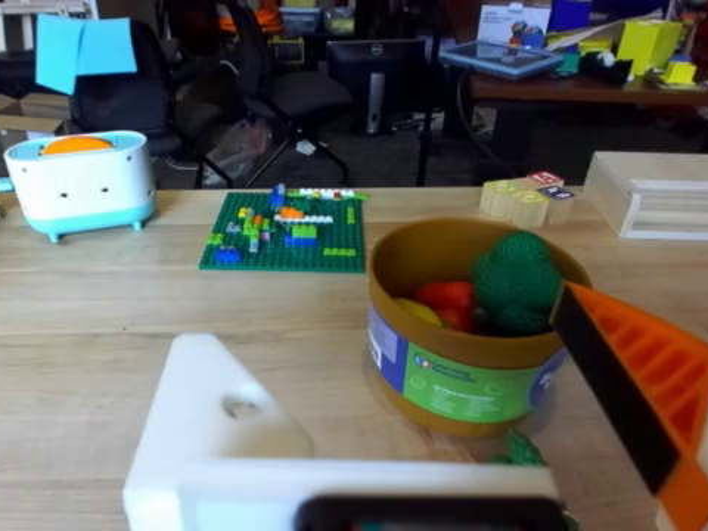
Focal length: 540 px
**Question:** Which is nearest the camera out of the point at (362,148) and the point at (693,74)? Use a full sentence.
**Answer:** Looking at the point at (362,148) and the point at (693,74), what sits nearer the lens is the point at (693,74).

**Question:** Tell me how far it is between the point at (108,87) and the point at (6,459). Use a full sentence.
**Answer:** The point at (108,87) and the point at (6,459) are 2.00 meters apart.

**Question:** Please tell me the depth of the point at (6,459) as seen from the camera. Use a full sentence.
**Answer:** The image puts the point at (6,459) at a depth of 0.34 meters.

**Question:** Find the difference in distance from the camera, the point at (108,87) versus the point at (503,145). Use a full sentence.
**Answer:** Compared with the point at (503,145), the point at (108,87) is farther from the lens by 0.31 meters.

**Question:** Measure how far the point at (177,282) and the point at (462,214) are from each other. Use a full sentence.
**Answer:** distance from the point at (177,282) to the point at (462,214) is roughly 0.34 meters

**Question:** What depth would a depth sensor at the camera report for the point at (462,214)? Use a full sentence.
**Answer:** Relative to the camera, the point at (462,214) sits at a depth of 0.66 meters.

